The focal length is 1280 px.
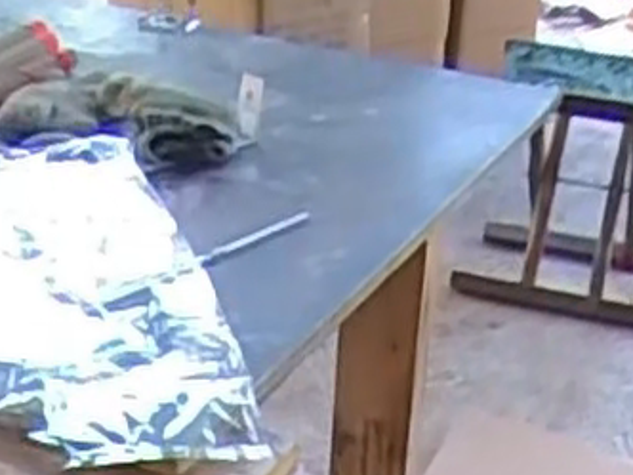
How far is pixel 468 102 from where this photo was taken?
43.99 inches

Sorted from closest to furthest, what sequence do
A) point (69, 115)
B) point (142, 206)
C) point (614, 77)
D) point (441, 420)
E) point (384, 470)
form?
point (142, 206)
point (69, 115)
point (384, 470)
point (441, 420)
point (614, 77)

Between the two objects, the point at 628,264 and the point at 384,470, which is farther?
the point at 628,264

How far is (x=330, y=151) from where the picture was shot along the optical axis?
1021 millimetres

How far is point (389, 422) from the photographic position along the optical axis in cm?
123.4

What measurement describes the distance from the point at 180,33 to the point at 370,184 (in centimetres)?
39.2

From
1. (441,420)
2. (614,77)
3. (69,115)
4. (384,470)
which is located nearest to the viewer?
(69,115)

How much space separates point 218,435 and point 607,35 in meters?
2.125

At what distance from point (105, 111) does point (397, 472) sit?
475 mm

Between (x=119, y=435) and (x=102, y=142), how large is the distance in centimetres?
35.6

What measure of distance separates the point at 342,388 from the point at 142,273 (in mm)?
490

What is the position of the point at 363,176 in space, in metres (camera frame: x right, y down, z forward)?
(0.036, -0.047, 0.979)

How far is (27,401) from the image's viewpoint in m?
0.640

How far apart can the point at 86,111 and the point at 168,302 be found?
0.313 m

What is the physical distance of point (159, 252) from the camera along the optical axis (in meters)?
0.799

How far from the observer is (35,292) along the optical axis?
0.761 meters

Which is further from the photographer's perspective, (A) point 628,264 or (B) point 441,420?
(A) point 628,264

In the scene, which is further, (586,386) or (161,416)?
(586,386)

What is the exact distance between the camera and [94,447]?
0.623m

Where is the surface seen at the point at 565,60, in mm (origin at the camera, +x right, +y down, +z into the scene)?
(325, -232, 1675)

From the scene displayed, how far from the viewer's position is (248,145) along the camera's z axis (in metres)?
1.005

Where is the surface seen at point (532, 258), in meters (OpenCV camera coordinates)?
(0.292, 0.028, 1.724)

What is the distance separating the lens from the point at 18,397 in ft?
2.102
